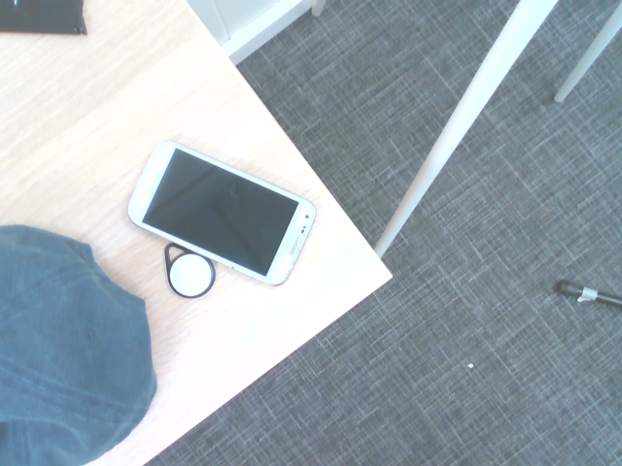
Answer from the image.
how long the white phone in real life
(1) 12.7cm
(2) 8.5cm
(1)
Which is the more distant of the stand leg and the round tag?
(1) the stand leg
(2) the round tag
(1)
Could you tell me the width of the white phone?
(1) 3.4cm
(2) 13.0cm
(3) 25.3cm
(4) 6.7cm
(4)
